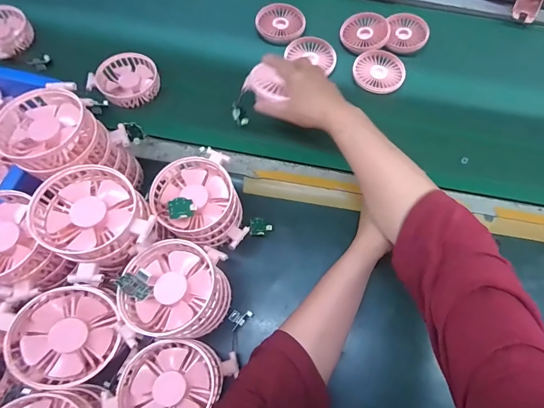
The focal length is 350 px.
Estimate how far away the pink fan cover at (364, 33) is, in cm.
64.6
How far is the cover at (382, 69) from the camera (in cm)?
60.7
